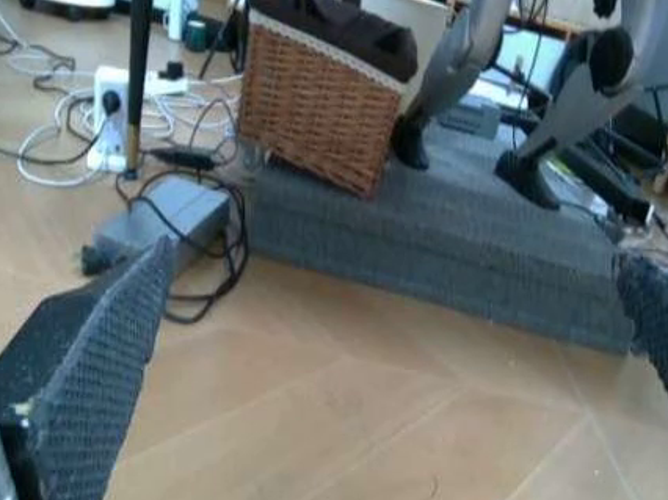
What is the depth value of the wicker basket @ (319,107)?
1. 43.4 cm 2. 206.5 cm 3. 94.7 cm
3. 94.7 cm
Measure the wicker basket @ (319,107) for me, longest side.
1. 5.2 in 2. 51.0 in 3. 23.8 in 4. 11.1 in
4. 11.1 in
